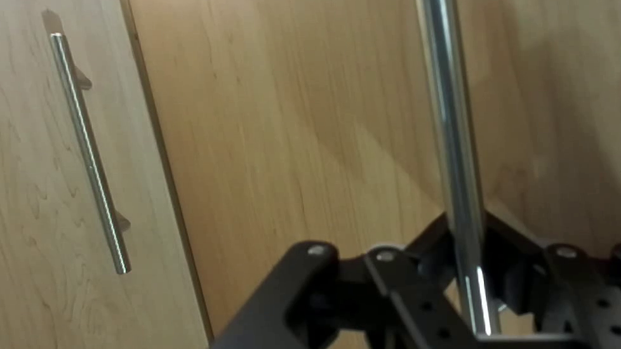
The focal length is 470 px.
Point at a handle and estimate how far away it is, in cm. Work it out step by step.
Pixel: (109, 215)
Edges: (57, 32), (126, 272)
Span in pixels = √((126 - 57)² + (272 - 32)²) = 250 px
Real span ≈ 20.2 cm
Distance from the camera = focal length · real span / span in pixels = 470 · 20.2 / 250 = 38.0 cm
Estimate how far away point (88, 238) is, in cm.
42.2
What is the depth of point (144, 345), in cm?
44.4
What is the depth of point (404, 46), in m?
0.430
